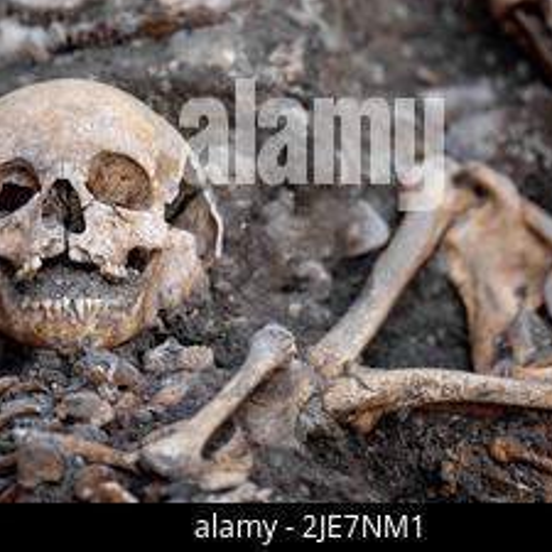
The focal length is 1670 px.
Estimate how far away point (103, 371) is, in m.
3.580
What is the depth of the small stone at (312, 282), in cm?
411.7
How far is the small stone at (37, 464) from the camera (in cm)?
320.9
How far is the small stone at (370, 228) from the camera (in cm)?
425.0
